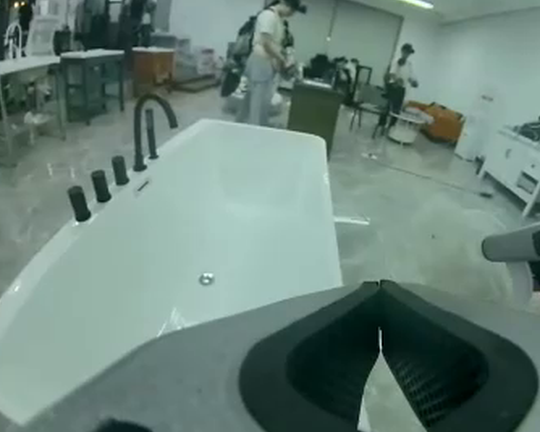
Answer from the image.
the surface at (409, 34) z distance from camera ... 3.70 m
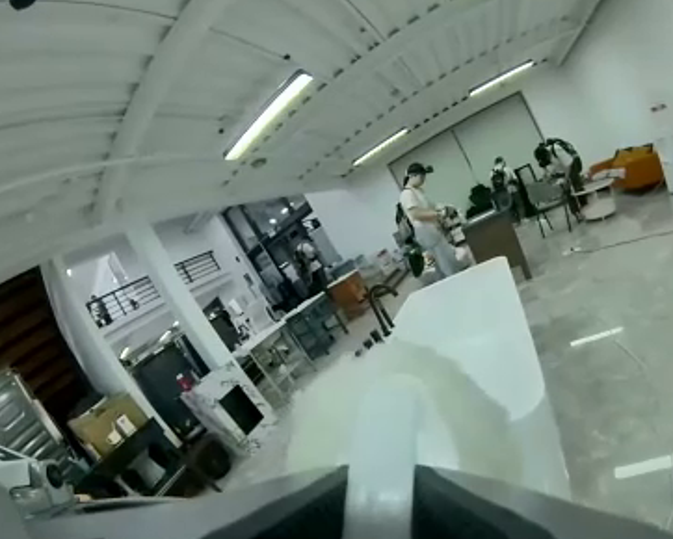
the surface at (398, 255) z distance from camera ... 6.20 m
